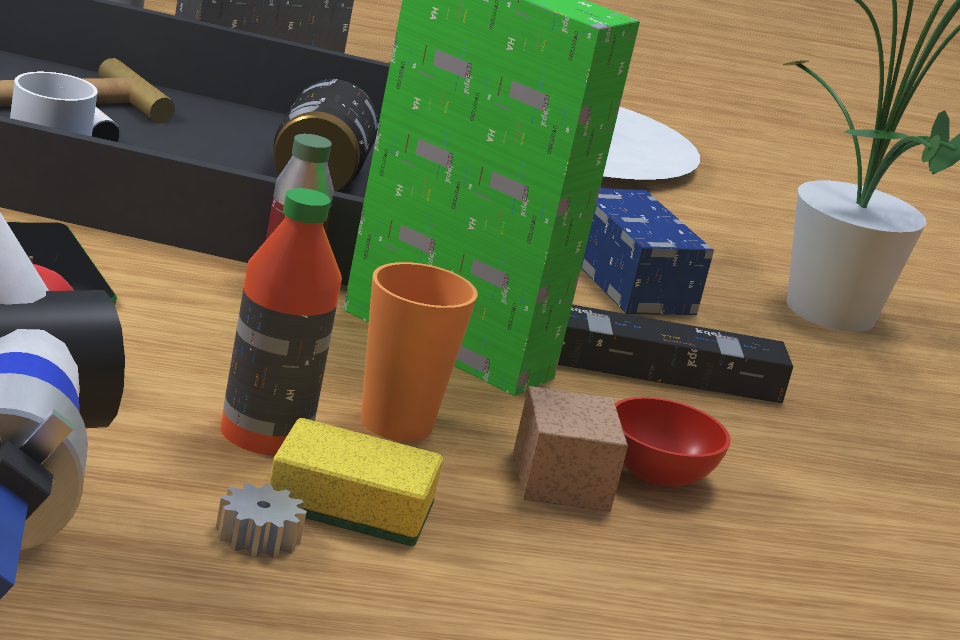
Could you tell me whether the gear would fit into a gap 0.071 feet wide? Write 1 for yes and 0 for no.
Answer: 0
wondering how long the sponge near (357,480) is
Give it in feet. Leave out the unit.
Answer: 0.4
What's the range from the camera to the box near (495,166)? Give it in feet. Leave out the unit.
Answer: 5.0
